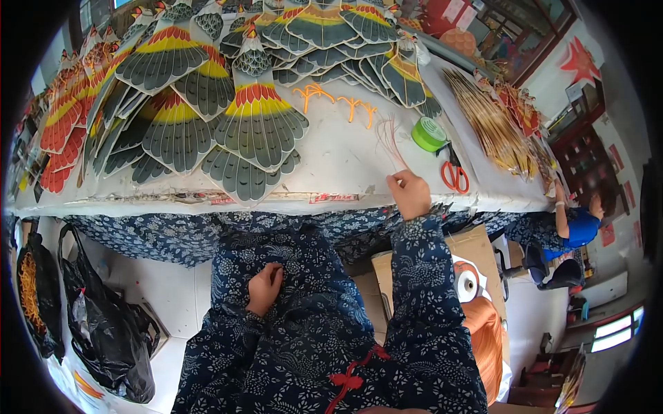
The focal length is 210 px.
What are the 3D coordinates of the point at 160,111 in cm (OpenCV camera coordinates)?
(-39.5, -23.0, 33.0)

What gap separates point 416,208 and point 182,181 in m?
0.461

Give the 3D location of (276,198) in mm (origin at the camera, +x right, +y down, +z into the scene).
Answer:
(-110, -25, 409)

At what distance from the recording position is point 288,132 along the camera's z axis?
42.8cm

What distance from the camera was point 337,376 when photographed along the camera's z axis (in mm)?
248

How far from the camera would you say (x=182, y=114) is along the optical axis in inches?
13.55

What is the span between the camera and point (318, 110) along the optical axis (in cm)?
53.5

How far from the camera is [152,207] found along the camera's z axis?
1.193 feet

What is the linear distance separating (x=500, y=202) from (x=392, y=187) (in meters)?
0.605

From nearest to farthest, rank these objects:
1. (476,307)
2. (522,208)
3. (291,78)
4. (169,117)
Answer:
(169,117)
(291,78)
(476,307)
(522,208)

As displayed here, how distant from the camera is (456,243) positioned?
2.577ft

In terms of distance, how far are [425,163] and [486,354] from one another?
0.771 metres

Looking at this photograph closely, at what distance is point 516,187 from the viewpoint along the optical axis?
2.408 ft

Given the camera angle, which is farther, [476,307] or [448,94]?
[448,94]

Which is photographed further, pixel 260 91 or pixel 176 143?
pixel 260 91

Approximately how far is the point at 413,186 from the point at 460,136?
52.9cm

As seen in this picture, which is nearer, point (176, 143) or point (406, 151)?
point (176, 143)

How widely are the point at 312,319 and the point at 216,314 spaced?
0.241 metres

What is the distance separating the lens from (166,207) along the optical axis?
37.0 centimetres

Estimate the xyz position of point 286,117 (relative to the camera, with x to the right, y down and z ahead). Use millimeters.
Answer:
(-102, -212, 437)

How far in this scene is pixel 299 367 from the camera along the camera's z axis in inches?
11.52

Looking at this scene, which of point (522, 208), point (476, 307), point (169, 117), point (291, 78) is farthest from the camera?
point (522, 208)

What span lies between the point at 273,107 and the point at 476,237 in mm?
1003
